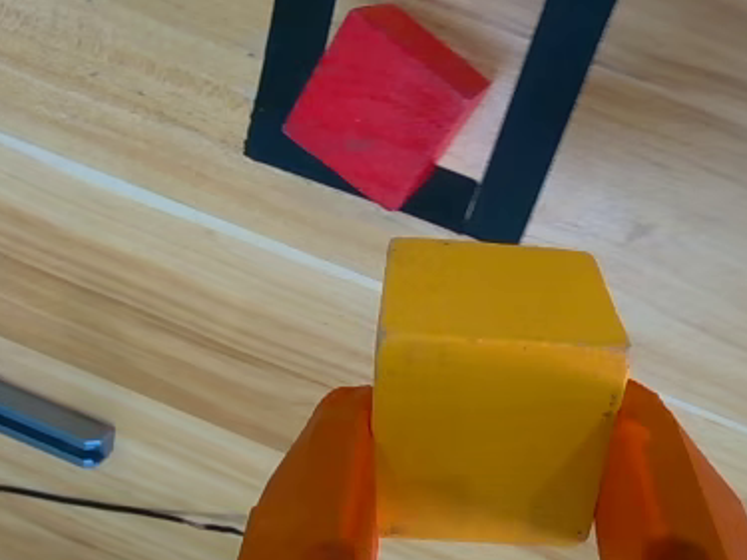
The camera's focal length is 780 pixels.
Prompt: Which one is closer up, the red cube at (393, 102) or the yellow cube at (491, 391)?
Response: yellow cube

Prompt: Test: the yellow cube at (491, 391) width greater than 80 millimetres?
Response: Nope.

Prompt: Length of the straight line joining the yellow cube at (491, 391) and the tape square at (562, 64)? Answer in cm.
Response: 15

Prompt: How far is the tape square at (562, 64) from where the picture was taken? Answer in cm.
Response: 24

